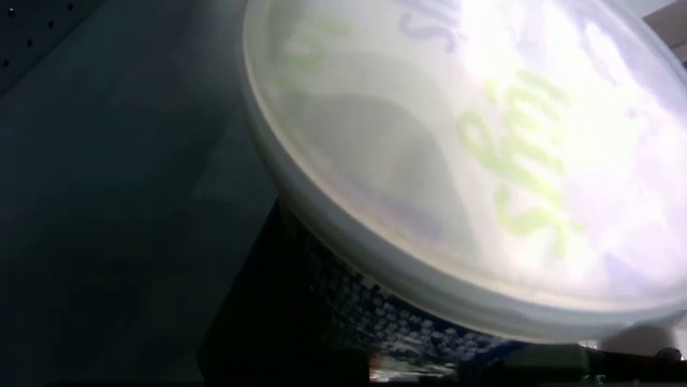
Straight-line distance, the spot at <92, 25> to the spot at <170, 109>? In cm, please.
Straight line: 12.7 cm.
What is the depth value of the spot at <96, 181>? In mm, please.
Roughly 237 mm.
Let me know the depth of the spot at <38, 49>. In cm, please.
The depth is 27.5 cm.
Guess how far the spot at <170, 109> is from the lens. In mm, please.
Estimated at 280 mm.
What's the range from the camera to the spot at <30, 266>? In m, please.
0.205 m or so.
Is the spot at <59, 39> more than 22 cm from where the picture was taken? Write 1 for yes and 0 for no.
1
